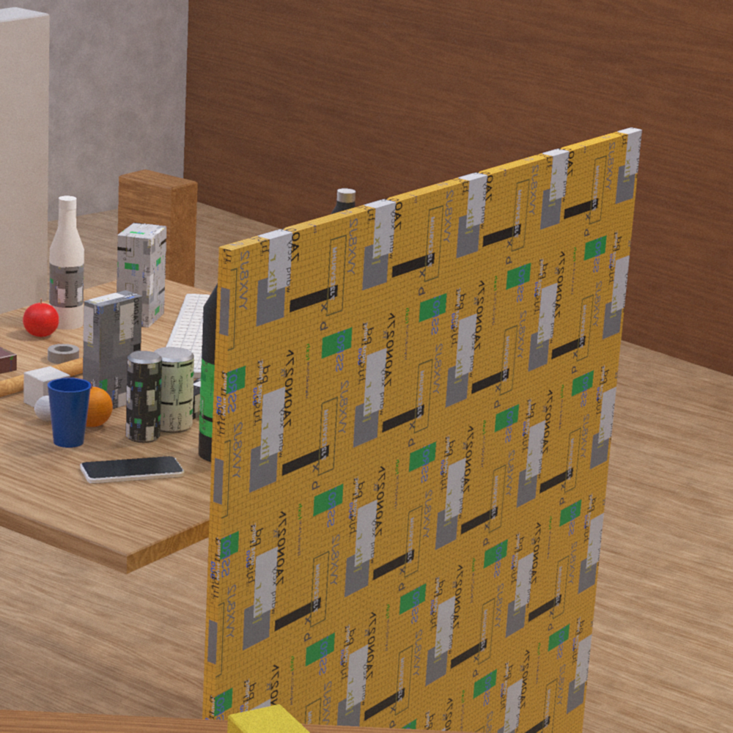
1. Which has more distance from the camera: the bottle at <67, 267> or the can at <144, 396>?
the bottle
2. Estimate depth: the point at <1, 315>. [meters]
3.87 m
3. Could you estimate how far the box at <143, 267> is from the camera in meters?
3.82 m
